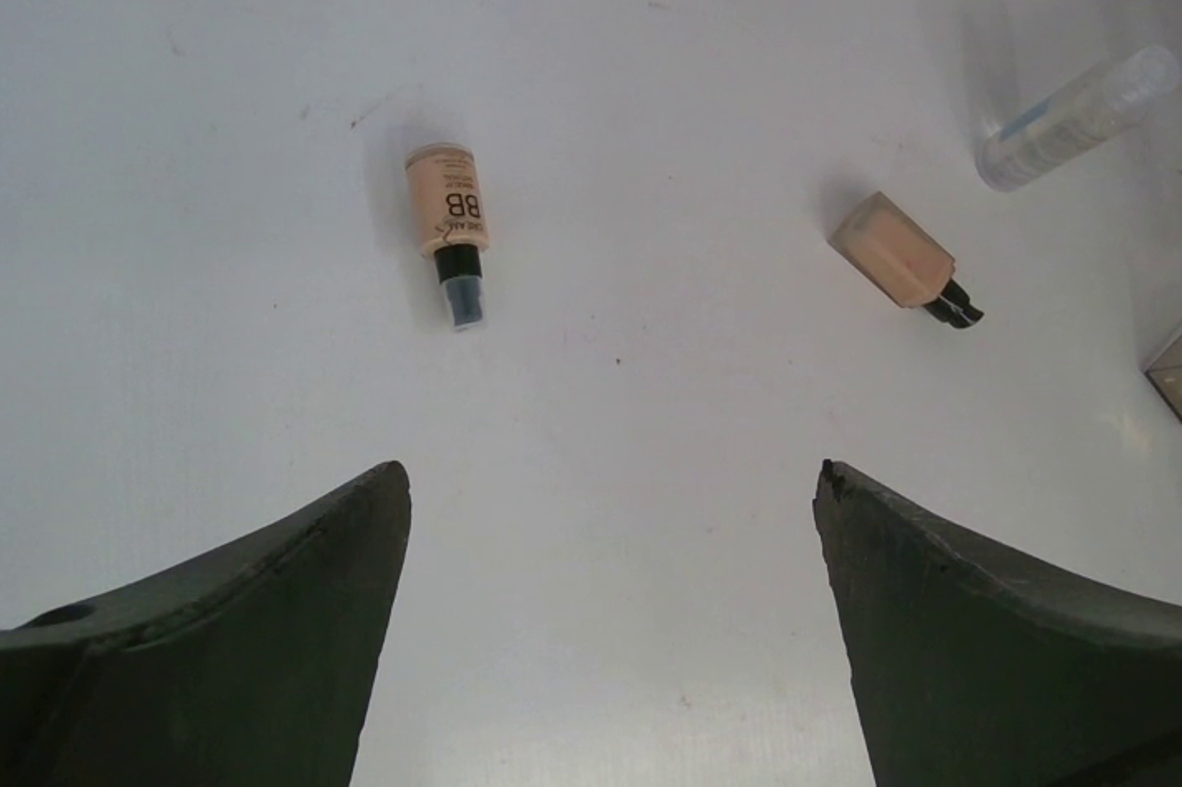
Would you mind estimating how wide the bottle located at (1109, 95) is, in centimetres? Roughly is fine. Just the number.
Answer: 4
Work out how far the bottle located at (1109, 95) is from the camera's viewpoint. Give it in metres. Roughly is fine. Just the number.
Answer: 0.39
